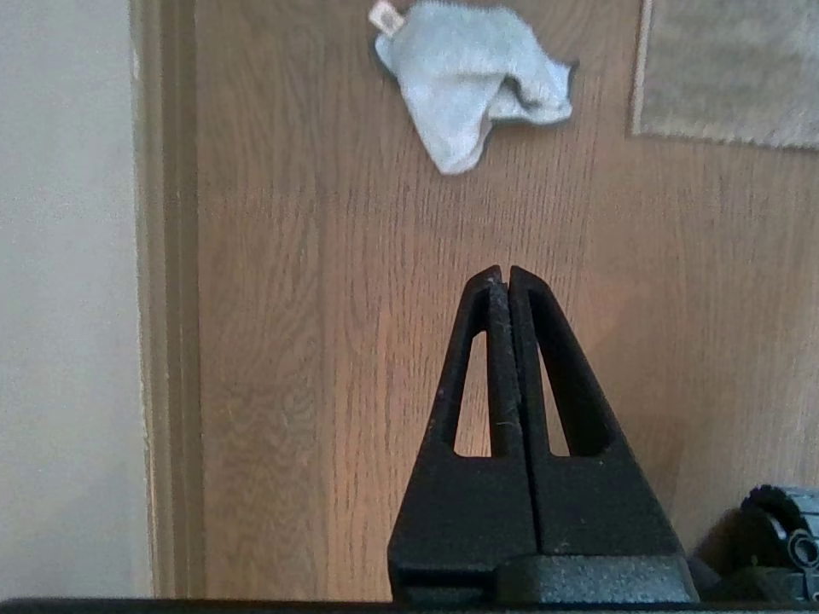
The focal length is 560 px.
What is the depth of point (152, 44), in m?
0.448
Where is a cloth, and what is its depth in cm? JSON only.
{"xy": [474, 81], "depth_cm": 45.8}
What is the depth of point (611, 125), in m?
0.515
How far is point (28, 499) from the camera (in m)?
0.369
